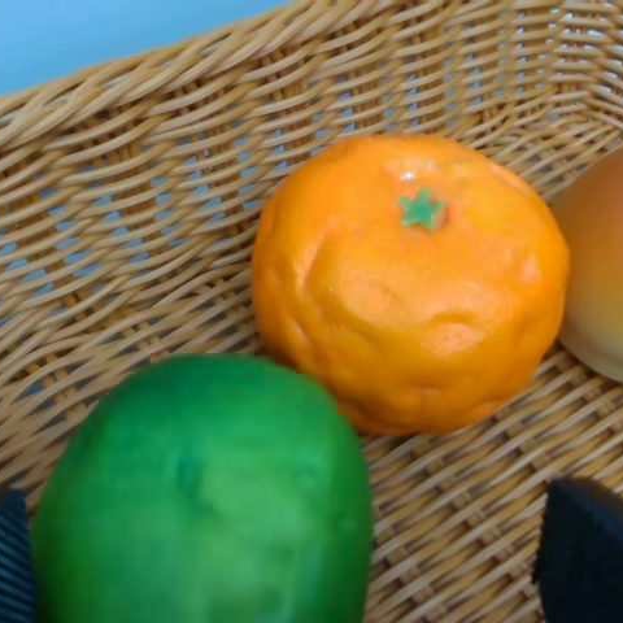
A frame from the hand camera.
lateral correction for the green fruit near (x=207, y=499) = left
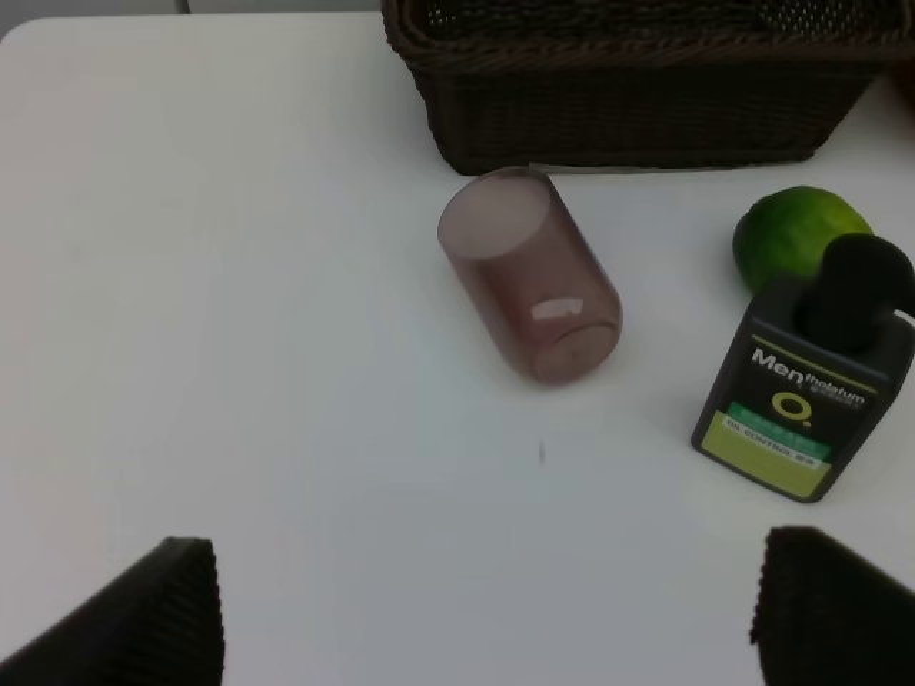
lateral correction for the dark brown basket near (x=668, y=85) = right
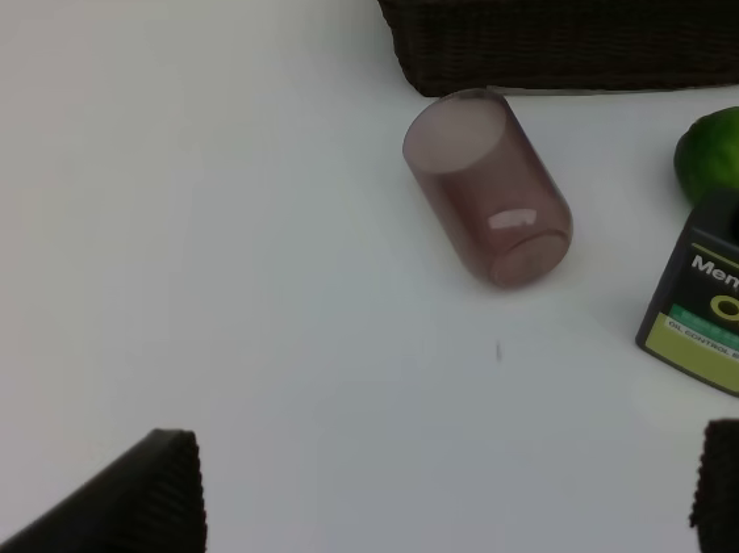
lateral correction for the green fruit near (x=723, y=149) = right
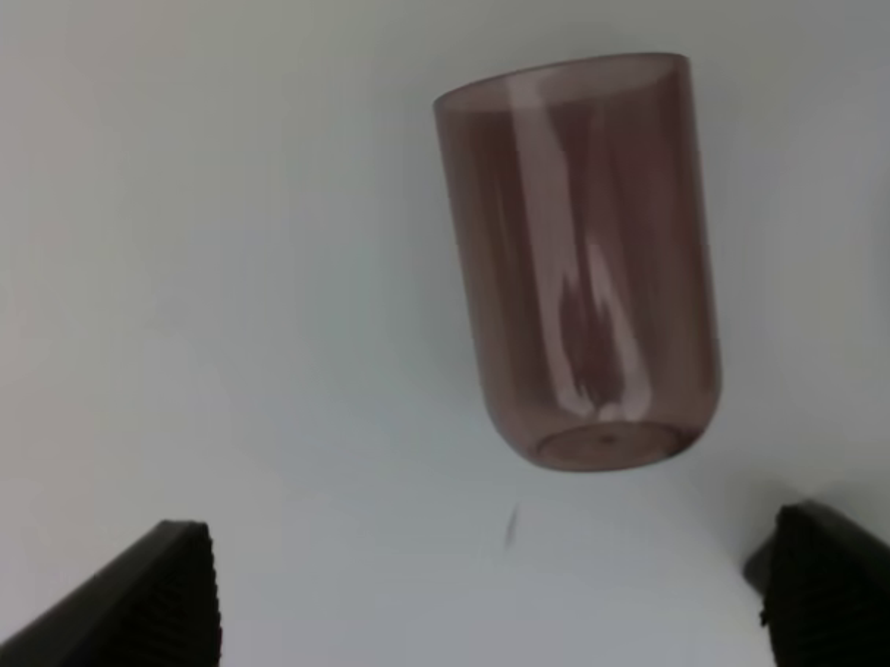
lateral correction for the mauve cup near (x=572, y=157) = right
